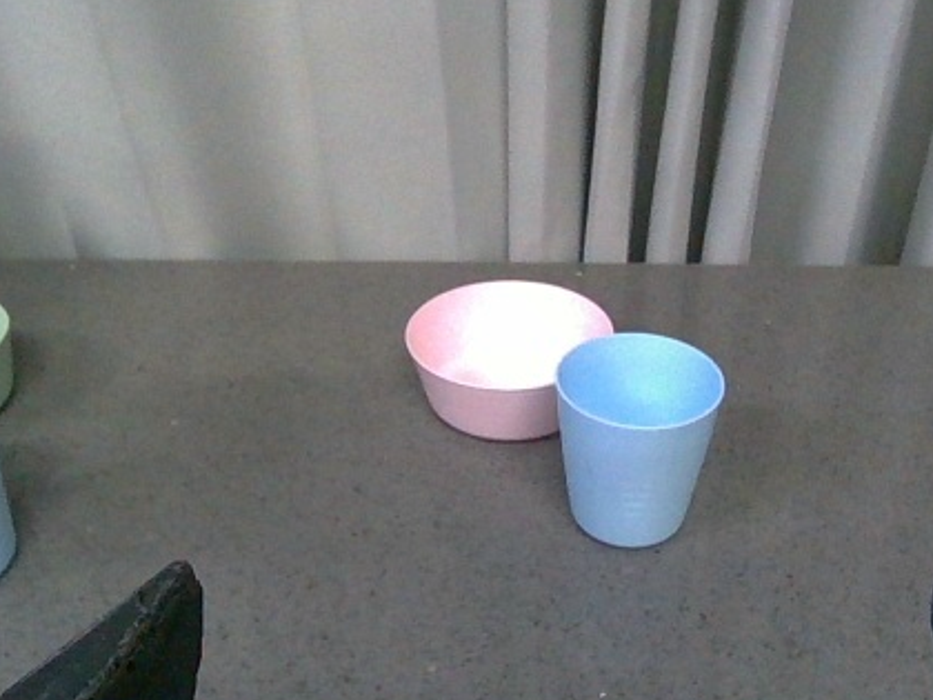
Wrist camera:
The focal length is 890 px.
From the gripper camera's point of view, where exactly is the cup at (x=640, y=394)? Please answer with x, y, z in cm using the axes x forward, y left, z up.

44.0, -7.4, -0.5

